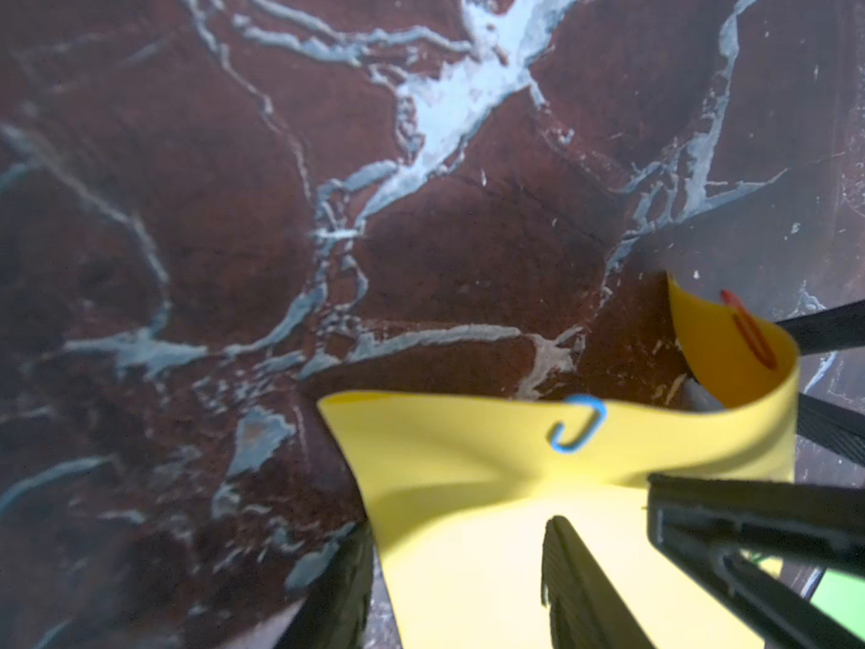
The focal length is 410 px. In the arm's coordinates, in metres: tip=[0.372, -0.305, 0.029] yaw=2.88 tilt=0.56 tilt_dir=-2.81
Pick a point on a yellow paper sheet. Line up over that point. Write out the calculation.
Yellow paper sheet: at (478, 463)
Spot straight below the gripper: (447, 514)
Error right in the image ~ 0.008 m
Error up in the image ~ 0.012 m
Image right, in the arm's axes = (cos(yaw), sin(yaw)) = (cos(2.88), sin(2.88)) = (-0.966, 0.259)
Image up, in the arm's axes = (-sin(yaw), cos(yaw)) = (-0.259, -0.966)
Move = error right * image right + error up * image up = 0.008 * (-0.966, 0.259) + 0.012 * (-0.259, -0.966) = (-0.011, -0.010) m
Goal = tip + move = (0.372, -0.305) + (-0.011, -0.010) = (0.361, -0.315) m
Length of the move = sqrt((-0.011)**2 + (-0.010)**2) = 0.015 m
Lined up before the move (within 0.02 m)? 0.015 < 0.02, so yes
